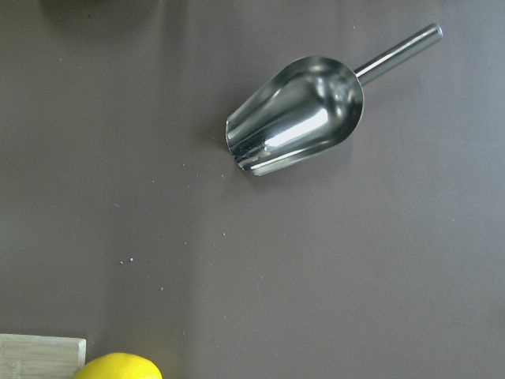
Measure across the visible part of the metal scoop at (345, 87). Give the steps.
Real size ≈ 23.6 cm
Edges: (228, 146), (433, 44)
Size in the image = √((433 - 228)² + (146 - 44)²) = 229 px
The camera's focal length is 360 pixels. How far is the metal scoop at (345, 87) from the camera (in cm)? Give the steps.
Distance from the camera = focal length × real size / size in the image = 360 × 23.6 / 229 = 37.1 cm
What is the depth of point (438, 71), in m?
0.416
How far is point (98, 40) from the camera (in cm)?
41.2
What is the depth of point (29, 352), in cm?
37.6
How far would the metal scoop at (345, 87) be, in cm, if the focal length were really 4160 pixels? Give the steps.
Distance from the camera = focal length × real size / size in the image = 4160 × 23.6 / 229 = 428.7 cm
